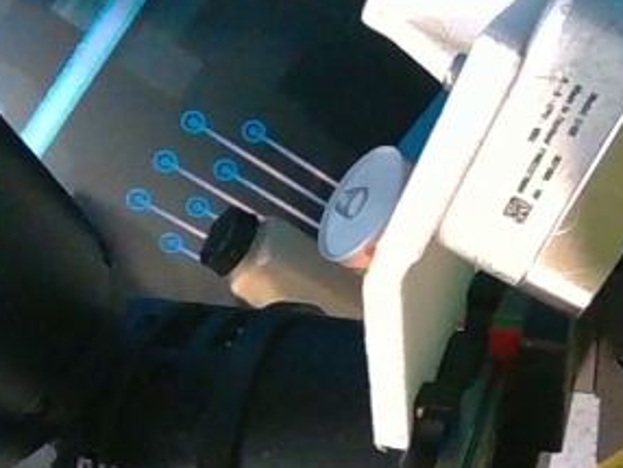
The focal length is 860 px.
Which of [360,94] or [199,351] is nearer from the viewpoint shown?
[199,351]

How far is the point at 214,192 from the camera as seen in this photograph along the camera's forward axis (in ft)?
2.186

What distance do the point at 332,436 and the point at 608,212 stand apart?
0.067 metres

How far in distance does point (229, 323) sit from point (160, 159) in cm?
48.9

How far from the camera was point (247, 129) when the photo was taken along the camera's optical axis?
25.51 inches

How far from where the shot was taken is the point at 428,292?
0.123 metres

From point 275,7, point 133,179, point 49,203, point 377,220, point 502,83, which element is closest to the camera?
point 502,83

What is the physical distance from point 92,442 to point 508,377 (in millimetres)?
75

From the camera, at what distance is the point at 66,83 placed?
2.023 ft

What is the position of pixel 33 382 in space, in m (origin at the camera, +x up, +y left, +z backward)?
(-0.022, 0.041, -0.135)

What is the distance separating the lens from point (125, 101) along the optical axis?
0.627 meters

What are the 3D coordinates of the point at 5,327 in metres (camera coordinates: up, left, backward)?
(-0.013, 0.042, -0.127)

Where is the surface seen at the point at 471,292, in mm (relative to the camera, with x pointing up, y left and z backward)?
(-11, -30, -160)

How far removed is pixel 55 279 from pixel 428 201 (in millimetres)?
60

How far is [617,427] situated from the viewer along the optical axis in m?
0.197

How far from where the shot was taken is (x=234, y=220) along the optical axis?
53.7cm

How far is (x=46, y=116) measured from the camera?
24.59 inches

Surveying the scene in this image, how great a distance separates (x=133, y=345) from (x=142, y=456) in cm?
2.1

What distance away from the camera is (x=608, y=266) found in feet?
0.344

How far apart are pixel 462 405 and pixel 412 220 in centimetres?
3.9

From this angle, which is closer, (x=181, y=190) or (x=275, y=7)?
(x=275, y=7)

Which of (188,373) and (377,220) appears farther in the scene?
(377,220)

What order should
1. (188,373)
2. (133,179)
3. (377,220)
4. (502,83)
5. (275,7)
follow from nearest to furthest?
(502,83) → (188,373) → (377,220) → (275,7) → (133,179)
